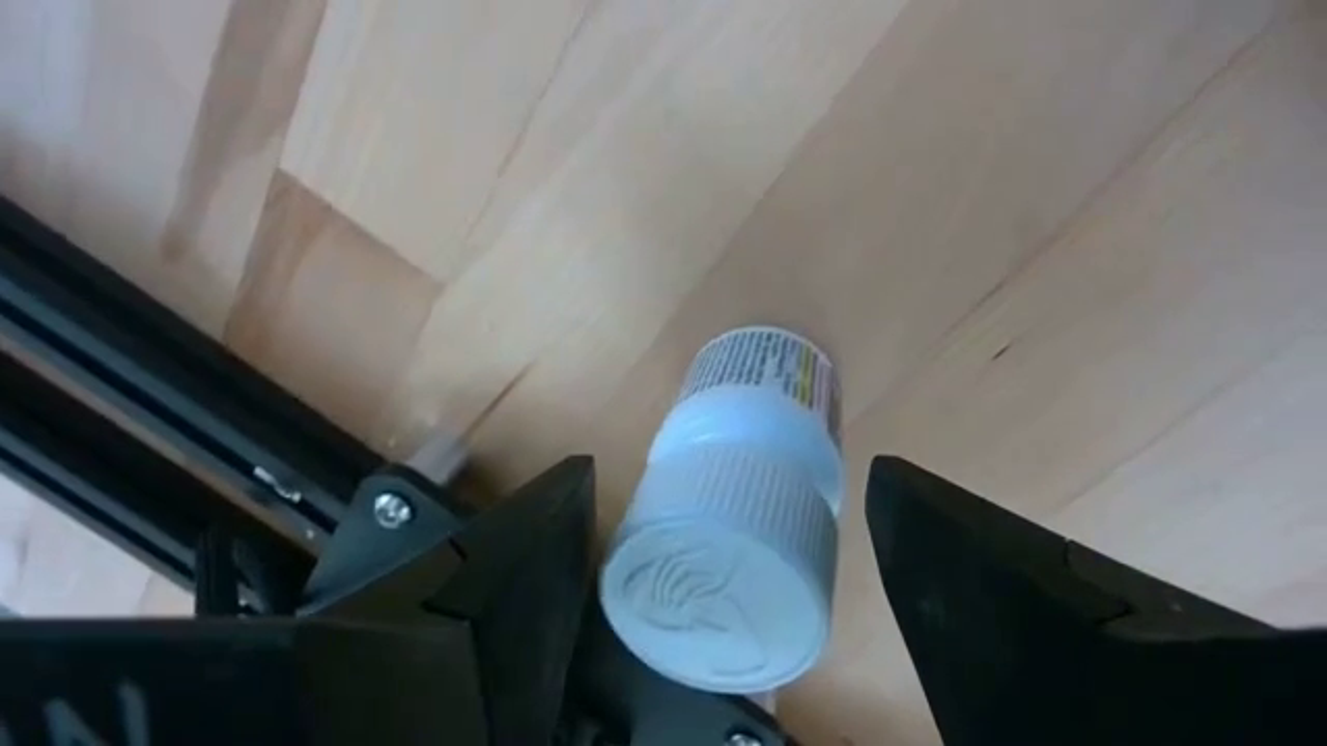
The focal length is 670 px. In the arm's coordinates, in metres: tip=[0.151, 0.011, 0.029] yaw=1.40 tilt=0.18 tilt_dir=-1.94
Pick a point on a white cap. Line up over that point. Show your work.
White cap: pixel (716, 583)
Going straight down, the gripper lands at: (731, 496)
Error right in the image ≈ 0.000 m
Error up in the image ≈ -0.003 m
Image right, in the arm's axes = (cos(yaw), sin(yaw)) = (cos(1.40), sin(1.40)) = (0.170, 0.985)
Image up, in the arm's axes = (-sin(yaw), cos(yaw)) = (-0.985, 0.170)
Move = error right × image right + error up × image up = 0.000 × (0.170, 0.985) + (-0.003) × (-0.985, 0.170) = (0.003, -0.001) m
Goal = tip + move = (0.151, 0.011) + (0.003, -0.001) = (0.154, 0.010) m
Length of the move = √(0.003² + (-0.001)²) = 0.003 m
Already lined up (within 0.02 m)? 0.003 < 0.02, so yes
